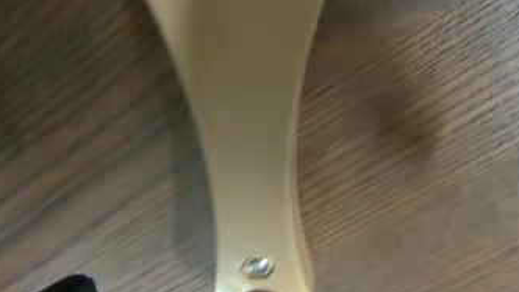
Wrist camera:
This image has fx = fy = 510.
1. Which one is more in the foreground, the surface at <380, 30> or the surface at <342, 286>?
surface at <380, 30>
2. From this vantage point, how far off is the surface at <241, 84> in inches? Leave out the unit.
4
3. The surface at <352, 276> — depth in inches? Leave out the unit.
6
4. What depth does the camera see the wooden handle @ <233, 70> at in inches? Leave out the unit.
4
